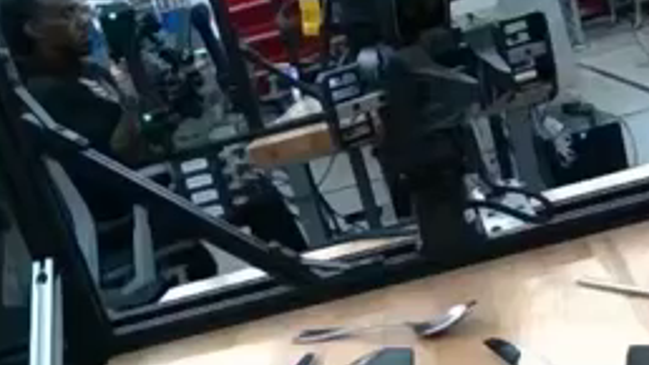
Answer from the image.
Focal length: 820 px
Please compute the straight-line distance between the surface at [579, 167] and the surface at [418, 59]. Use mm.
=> ~2243 mm
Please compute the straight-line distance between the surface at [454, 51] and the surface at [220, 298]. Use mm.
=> ~399 mm
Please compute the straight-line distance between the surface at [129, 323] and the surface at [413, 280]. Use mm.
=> ~300 mm
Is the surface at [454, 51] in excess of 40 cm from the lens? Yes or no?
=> Yes
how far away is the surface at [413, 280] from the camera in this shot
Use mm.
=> 764 mm.
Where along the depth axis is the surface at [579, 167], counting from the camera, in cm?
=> Maybe 267.6 cm.
